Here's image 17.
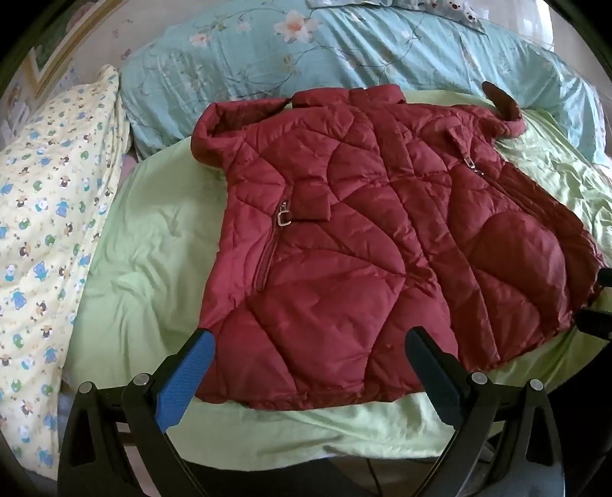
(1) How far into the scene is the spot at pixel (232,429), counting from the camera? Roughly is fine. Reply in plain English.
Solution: 0.22m.
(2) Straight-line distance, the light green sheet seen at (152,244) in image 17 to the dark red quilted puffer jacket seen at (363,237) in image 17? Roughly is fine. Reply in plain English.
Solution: My estimate is 0.40m.
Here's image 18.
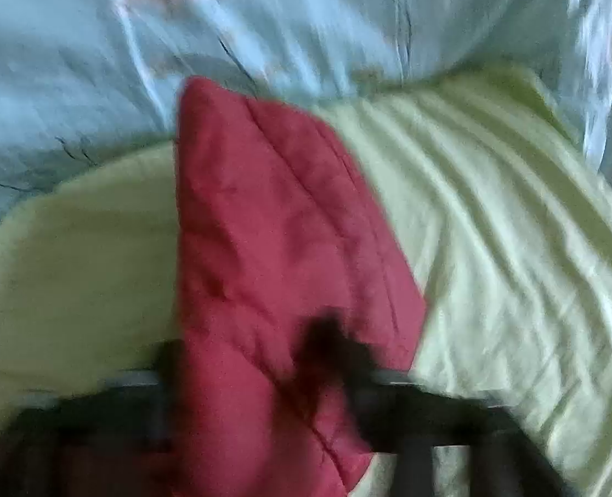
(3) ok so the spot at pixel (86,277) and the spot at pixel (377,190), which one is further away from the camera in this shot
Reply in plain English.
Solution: Probably the spot at pixel (377,190).
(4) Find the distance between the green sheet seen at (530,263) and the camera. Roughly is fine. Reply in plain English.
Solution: 0.20m from the camera.
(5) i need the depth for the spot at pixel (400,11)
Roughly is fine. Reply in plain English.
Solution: Looks like 0.25m.
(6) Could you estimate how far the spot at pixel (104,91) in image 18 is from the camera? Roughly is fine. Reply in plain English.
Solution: I'd say 0.18m.
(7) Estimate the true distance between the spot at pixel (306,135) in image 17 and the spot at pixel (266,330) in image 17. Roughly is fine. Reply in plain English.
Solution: Around 0.35m, point to point.
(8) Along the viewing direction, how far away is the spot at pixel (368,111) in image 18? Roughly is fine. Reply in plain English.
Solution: About 0.26m.
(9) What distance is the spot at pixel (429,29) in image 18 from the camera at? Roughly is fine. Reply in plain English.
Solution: It's 0.27m away.
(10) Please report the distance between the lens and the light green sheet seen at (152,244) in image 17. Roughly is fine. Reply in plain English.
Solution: Depth: 0.40m.
